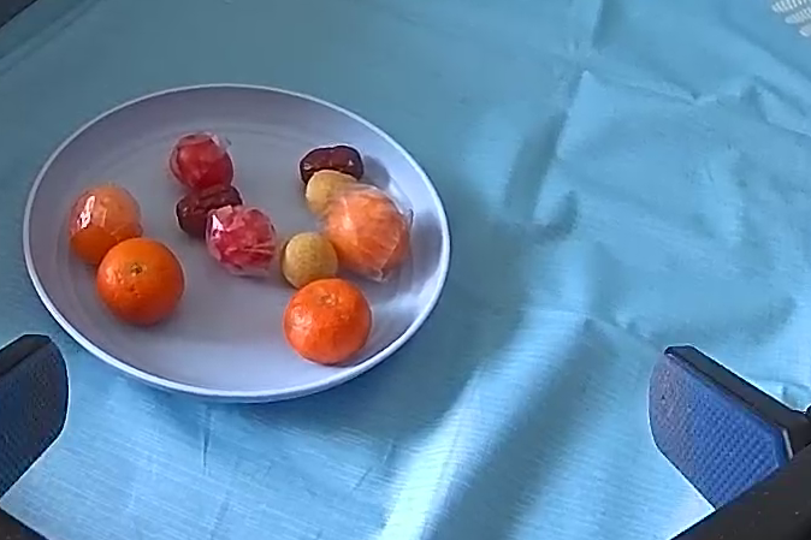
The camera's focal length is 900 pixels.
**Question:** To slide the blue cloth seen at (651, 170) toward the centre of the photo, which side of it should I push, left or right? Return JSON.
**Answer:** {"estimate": "right"}

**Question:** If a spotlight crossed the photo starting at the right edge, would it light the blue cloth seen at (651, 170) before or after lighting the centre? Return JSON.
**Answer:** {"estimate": "before"}

